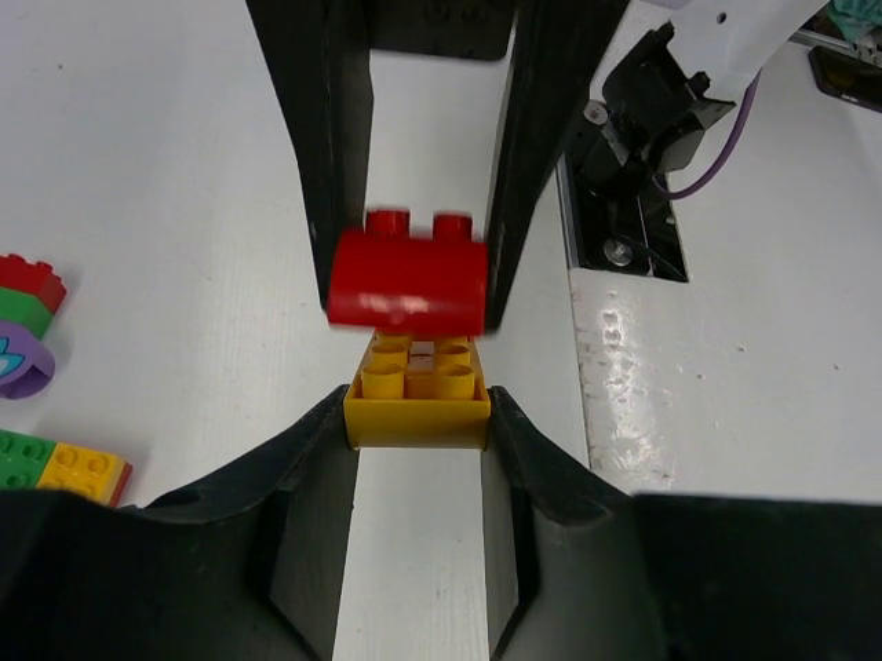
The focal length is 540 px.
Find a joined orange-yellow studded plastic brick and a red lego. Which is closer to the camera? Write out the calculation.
Joined orange-yellow studded plastic brick: pixel (418, 391), depth ≈ 11.9 cm
Red lego: pixel (29, 278), depth ≈ 31.7 cm
Depths: 11.9 < 31.7
Answer: joined orange-yellow studded plastic brick
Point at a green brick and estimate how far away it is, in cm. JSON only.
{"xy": [25, 453], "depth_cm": 27.7}
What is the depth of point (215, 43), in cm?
45.5
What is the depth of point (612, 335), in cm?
46.1
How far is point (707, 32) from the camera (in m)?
0.36
